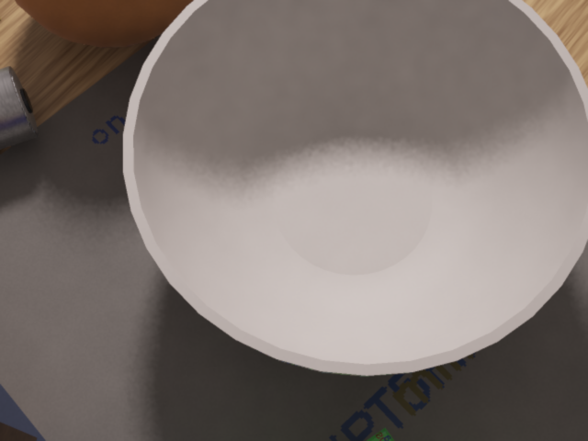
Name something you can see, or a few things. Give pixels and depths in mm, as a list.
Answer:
- bowl (360, 174): 298 mm

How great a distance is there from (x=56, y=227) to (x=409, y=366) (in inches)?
5.41

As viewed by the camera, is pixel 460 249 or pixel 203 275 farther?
pixel 460 249

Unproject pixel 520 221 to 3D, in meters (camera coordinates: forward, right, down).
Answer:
(0.274, 0.073, 0.000)

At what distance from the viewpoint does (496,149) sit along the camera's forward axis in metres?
0.29

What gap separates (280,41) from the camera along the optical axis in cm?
29.5

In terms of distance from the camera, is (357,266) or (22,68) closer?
(357,266)

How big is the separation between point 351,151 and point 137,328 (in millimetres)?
96

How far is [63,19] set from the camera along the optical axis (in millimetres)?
280

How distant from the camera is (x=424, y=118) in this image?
11.92 inches

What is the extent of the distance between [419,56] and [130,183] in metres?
0.12

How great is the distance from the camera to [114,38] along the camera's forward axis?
0.29 meters

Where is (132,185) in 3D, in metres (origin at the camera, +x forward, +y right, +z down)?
(0.245, -0.046, -0.010)

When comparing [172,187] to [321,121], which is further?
[321,121]

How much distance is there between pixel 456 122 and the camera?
0.30m

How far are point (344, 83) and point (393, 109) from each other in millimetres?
20

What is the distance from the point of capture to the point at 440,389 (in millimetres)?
275

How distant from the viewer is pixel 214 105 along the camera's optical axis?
0.951 ft
